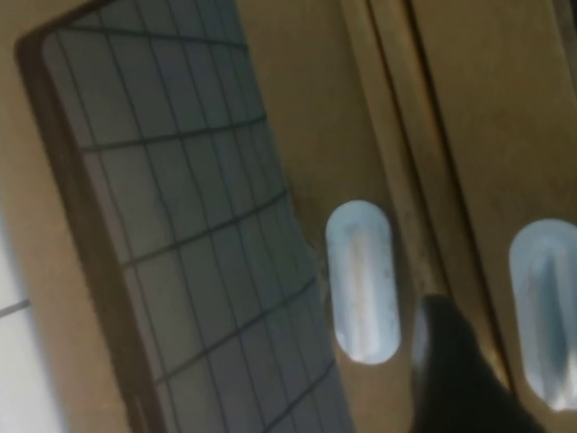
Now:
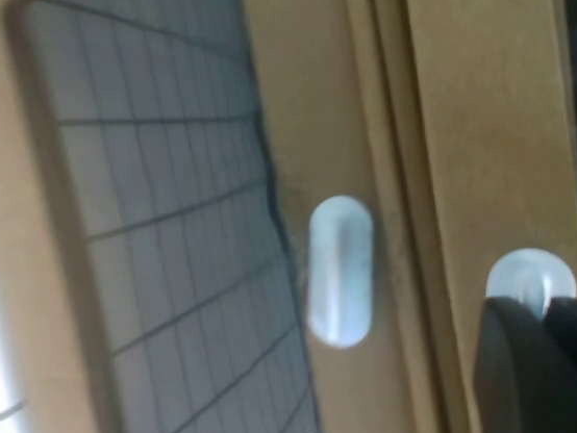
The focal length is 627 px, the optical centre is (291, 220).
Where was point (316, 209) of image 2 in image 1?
[330, 217]
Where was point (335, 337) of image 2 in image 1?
[362, 353]
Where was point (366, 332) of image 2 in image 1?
[396, 346]
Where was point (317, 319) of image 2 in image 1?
[341, 334]
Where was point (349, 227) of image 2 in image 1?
[366, 233]
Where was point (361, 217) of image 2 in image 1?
[378, 220]
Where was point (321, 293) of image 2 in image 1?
[343, 306]
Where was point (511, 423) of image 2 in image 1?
on the gripper
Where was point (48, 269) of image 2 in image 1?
[80, 301]
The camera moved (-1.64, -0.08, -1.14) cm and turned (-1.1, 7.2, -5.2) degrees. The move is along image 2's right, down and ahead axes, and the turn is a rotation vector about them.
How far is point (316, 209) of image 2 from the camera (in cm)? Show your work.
Match in image 1: (330, 217)
Lens distortion: small
Without the rotation = (330, 217) rotated by (1.1, -7.2, 5.2) degrees = (252, 205)
Disparity in x = 252 - 316 = -64 px
Pixels from centre = 252 - 291 = -39 px
Depth = (focal length * move right - pixels from centre * move ahead) / disparity = (627 * (-1.64) - (-39) * (-1.14)) / (-64) = (-1028.28 - 44.46) / (-64) = -1072.74 / (-64) = 16.8 cm
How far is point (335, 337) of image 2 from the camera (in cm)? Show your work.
Match in image 1: (362, 353)
Lens distortion: small
Without the rotation = (362, 353) rotated by (1.1, -7.2, 5.2) degrees = (271, 342)
Disparity in x = 271 - 335 = -64 px
Pixels from centre = 271 - 291 = -20 px
Depth = (focal length * move right - pixels from centre * move ahead) / disparity = (627 * (-1.64) - (-20) * (-1.14)) / (-64) = (-1028.28 - 22.8) / (-64) = -1051.08 / (-64) = 16.4 cm
